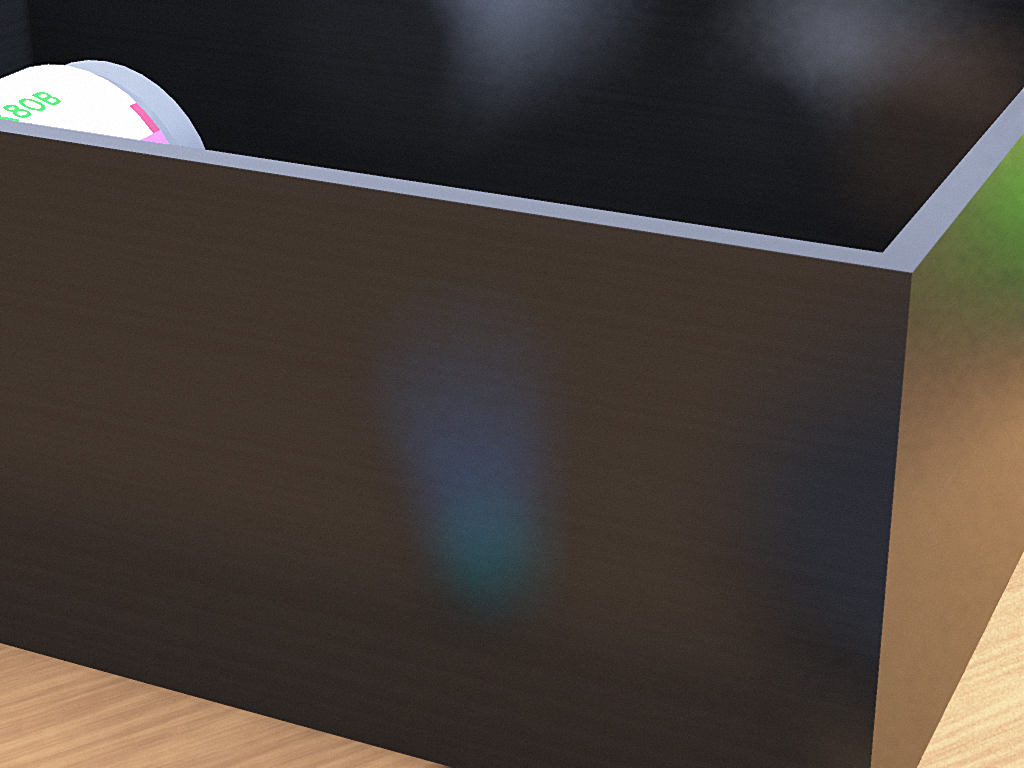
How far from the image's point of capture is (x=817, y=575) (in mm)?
357

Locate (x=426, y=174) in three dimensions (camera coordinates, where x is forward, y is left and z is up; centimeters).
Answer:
(66.0, 2.8, 6.8)

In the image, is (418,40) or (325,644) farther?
(418,40)

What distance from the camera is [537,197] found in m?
0.645

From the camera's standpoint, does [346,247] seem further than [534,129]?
No

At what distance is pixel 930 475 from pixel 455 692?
4.03 inches

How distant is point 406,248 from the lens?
36.8 cm

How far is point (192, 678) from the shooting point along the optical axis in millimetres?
432

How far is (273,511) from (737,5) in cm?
25.7

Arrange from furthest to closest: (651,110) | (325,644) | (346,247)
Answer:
(651,110)
(325,644)
(346,247)

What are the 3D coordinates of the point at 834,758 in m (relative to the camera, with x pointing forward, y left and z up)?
(0.370, -0.058, -0.068)

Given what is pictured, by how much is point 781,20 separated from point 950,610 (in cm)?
23.1

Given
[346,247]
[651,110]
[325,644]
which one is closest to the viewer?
[346,247]

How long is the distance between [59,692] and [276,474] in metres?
0.078

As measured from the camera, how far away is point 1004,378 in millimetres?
424

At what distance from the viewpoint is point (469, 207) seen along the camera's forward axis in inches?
14.13

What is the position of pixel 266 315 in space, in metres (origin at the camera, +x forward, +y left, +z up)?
(0.387, 0.046, 0.013)

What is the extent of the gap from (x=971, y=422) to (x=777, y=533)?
0.205 feet

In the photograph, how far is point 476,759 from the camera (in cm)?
40.7

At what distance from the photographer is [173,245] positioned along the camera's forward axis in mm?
390

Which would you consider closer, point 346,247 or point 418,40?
point 346,247

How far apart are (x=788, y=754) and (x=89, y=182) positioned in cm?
17.0

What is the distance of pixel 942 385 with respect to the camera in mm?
366
